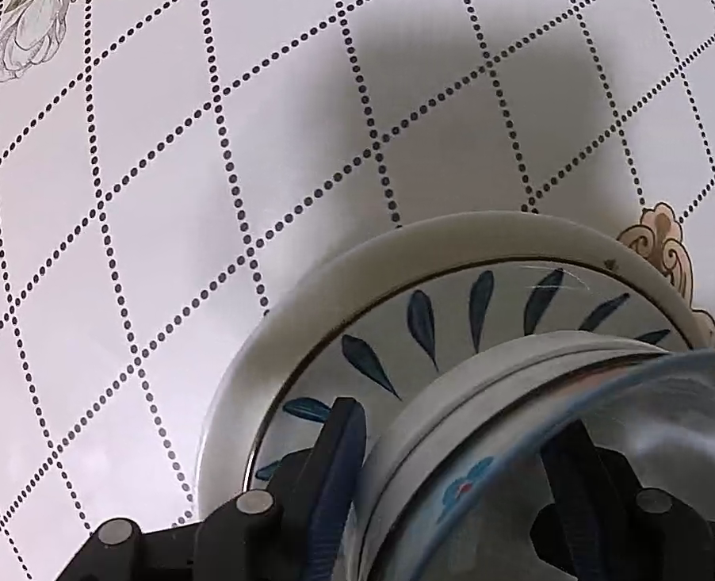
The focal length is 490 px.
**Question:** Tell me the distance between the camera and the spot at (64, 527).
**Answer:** about 6.8 inches

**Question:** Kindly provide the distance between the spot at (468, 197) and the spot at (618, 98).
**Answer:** about 3.7 inches

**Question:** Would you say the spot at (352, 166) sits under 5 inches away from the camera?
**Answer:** no

